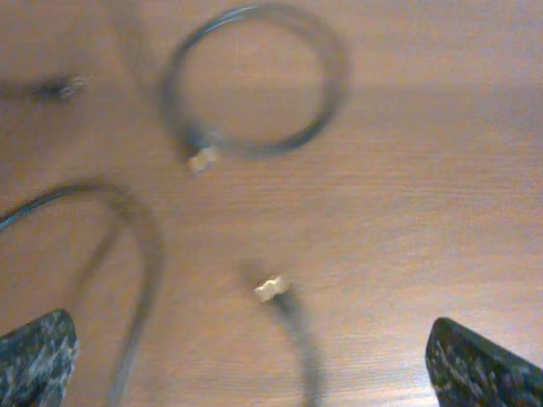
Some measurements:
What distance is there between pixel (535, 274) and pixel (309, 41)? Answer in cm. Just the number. 27.0
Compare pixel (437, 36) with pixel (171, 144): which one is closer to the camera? pixel (171, 144)
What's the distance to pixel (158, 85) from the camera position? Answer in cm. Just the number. 30.3
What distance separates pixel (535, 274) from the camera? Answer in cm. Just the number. 29.9
